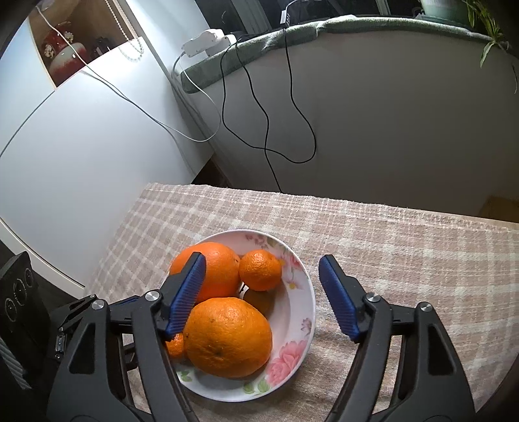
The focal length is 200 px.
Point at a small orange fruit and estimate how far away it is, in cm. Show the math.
Location: (260, 268)
Edge pixels: (239, 270), (281, 270)
Apparent size = 281 - 239 = 42 px
Actual size: about 3.6 cm
Distance = focal length * actual size / apparent size = 200 * 3.6 / 42 = 17.1 cm
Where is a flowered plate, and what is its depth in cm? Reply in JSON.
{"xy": [292, 317], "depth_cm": 14.8}
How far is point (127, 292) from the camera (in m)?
0.264
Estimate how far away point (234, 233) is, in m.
0.217
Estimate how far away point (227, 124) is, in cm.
55.0
